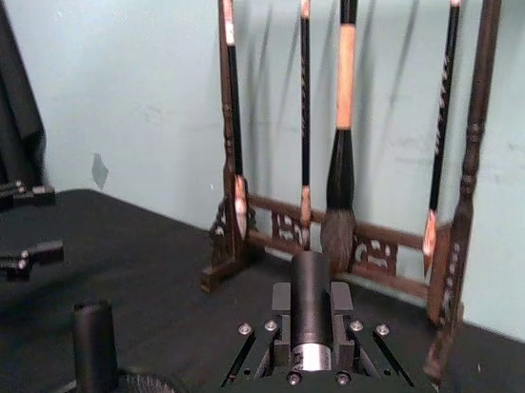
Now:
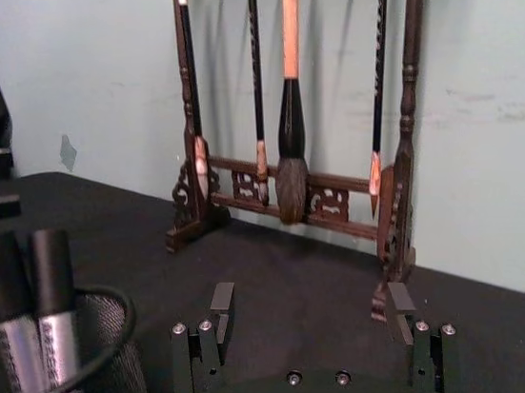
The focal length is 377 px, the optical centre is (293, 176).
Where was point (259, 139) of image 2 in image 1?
[304, 185]
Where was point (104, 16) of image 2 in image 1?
[143, 42]
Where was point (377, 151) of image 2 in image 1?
[434, 210]
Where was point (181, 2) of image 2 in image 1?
[229, 42]
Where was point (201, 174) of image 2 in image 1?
[240, 214]
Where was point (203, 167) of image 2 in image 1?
[242, 207]
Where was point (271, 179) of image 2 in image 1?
[314, 224]
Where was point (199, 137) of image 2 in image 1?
[240, 176]
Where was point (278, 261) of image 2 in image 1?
hidden
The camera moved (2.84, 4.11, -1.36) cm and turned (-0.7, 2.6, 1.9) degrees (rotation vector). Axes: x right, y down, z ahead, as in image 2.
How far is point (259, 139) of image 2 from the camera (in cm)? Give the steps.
In image 1: (304, 185)
Lens distortion: small
With the camera's turn undone = (304, 185) rotated by (0.7, -2.6, -1.9) degrees = (287, 180)
Parallax in y = 180 - 139 = 41 px
Pixels from centre = 180 - 176 = 4 px
Depth = (focal length * move down - pixels from centre * move ahead) / parallax = (377 * 4.11 - 4 * (-1.36)) / 41 = (1549.47 - (-5.44)) / 41 = 1554.91 / 41 = 37.9 cm
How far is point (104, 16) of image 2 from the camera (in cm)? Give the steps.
In image 1: (143, 42)
Lens distortion: small
With the camera's turn undone = (143, 42) rotated by (0.7, -2.6, -1.9) degrees = (118, 40)
Parallax in y = 40 - 16 = 24 px
Pixels from centre = 40 - 176 = -136 px
Depth = (focal length * move down - pixels from centre * move ahead) / parallax = (377 * 4.11 - (-136) * (-1.36)) / 24 = (1549.47 - 184.96) / 24 = 1364.51 / 24 = 56.9 cm
